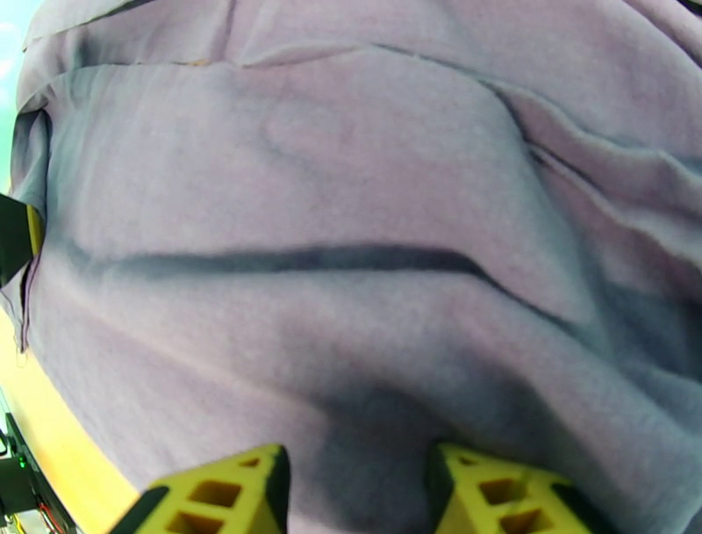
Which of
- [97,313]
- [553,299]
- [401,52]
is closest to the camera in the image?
[553,299]

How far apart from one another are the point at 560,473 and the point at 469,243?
0.197 ft

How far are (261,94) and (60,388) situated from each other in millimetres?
206

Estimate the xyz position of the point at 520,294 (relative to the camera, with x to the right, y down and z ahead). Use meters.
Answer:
(0.037, 0.004, 0.079)

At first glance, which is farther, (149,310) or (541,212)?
(149,310)

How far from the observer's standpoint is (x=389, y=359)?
3.43 inches

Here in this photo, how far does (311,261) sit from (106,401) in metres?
0.132

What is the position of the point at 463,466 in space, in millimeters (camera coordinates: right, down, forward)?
(24, 44, 74)

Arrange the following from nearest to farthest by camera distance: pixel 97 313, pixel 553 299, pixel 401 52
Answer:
pixel 553 299
pixel 401 52
pixel 97 313

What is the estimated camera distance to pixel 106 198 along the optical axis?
0.497 feet

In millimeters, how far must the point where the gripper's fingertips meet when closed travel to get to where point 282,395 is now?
31

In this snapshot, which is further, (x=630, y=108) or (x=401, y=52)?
(x=401, y=52)

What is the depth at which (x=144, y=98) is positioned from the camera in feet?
0.493

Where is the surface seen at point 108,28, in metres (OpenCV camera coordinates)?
(-0.183, -0.179, 0.163)

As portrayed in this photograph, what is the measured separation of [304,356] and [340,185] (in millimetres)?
49

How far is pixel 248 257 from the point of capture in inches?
4.48

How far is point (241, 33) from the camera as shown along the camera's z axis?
0.129 meters

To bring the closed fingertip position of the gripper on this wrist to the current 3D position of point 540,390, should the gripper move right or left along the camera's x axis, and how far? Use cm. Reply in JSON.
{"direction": "right", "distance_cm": 3.6}

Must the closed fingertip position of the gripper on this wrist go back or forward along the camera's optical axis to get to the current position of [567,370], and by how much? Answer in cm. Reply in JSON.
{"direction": "back", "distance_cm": 2.4}

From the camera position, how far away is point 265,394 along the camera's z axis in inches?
4.16

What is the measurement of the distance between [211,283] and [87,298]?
90 mm

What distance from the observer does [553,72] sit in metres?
0.086

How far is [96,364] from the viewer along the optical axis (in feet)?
0.467

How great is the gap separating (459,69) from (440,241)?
55mm

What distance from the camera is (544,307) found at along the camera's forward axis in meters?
0.075

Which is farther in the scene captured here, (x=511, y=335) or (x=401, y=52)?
(x=401, y=52)

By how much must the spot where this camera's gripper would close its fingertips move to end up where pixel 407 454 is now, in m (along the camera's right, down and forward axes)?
(0.010, -0.001, 0.001)
